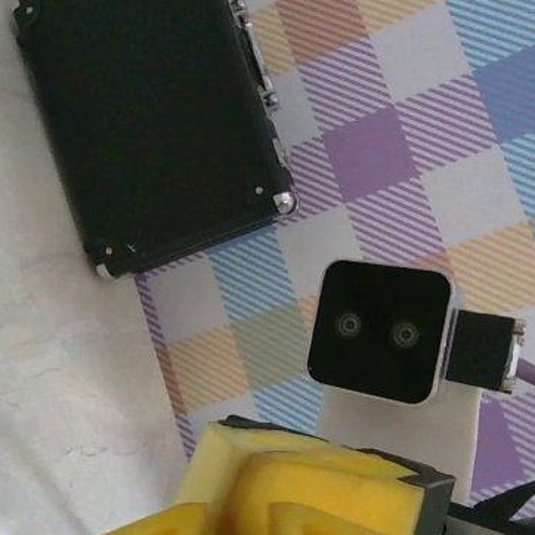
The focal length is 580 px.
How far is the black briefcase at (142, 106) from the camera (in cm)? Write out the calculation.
Real size ≈ 22.5 cm
Endpoints: (48, 138), (264, 66)
Size in pixels = √((264 − 48)² + (138 − 66)²) = 228 px
Depth = focal length × real size / size in pixels = 580 × 22.5 / 228 = 57.2 cm
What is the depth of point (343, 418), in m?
0.197
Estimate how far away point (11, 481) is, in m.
0.387
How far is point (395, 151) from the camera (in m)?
0.659
